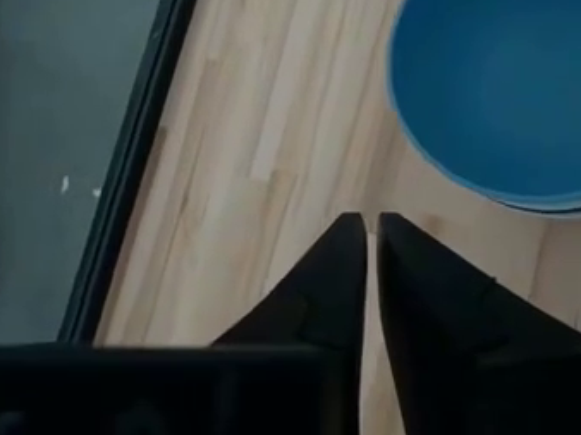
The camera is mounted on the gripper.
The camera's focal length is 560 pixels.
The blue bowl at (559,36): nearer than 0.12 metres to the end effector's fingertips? No.
